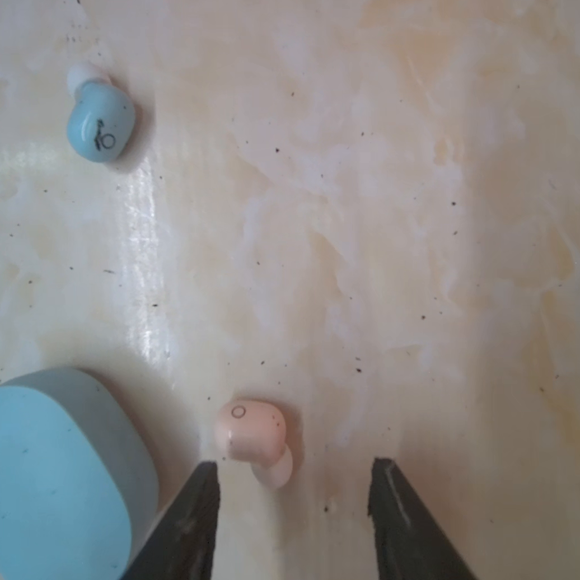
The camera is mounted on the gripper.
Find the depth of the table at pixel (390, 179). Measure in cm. Close to 11.6 cm.
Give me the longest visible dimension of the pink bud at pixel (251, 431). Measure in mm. About 27 mm.
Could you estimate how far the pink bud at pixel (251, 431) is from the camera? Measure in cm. About 11.2 cm.
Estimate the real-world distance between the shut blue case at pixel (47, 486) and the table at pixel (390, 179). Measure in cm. I'd say 12.3 cm.
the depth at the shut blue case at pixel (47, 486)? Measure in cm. It's 9.6 cm away.
